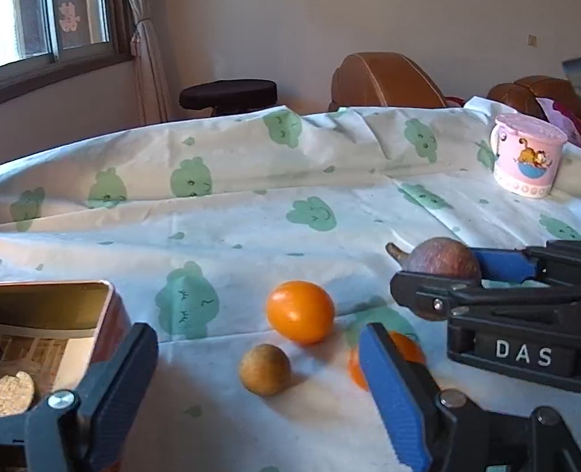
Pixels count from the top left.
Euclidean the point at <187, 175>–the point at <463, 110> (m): 0.4
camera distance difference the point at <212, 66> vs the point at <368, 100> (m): 0.9
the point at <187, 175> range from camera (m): 0.4
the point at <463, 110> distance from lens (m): 0.5
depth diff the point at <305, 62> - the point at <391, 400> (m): 2.2
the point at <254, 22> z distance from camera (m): 2.1
